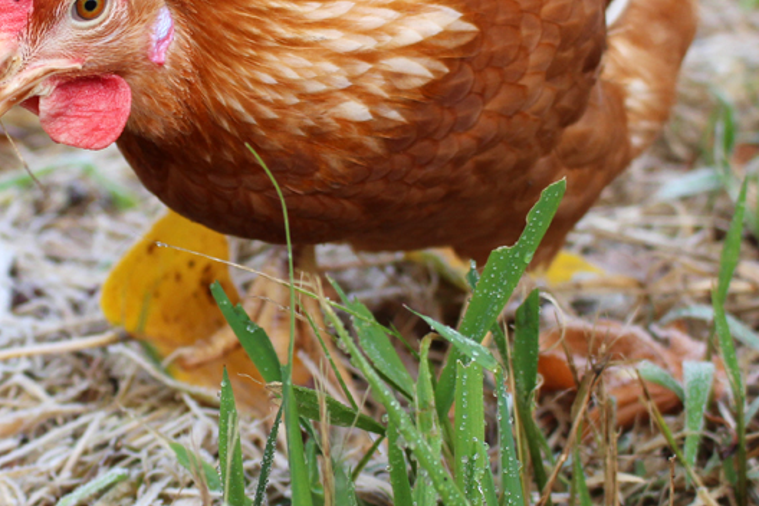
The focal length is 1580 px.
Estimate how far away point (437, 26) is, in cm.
48.2
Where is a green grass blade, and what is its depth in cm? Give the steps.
Location: (509, 266)
Endpoints: (466, 335), (564, 180)
Size in the image = sqrt((564 - 466)**2 + (335 - 180)**2) = 183 px
Physical size ~ 4.9 cm
Depth = focal length * physical size / size in the image = 1580 * 4.9 / 183 = 42.3 cm
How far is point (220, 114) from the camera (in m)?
0.487
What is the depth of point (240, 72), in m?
0.482
